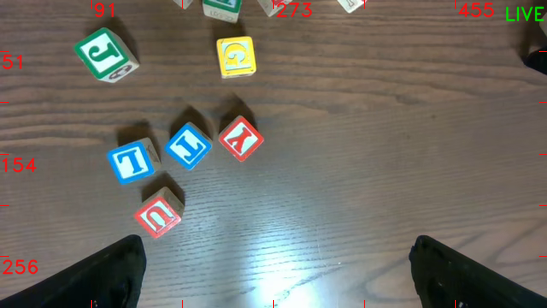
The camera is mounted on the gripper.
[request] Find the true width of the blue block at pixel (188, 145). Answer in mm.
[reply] roughly 31 mm
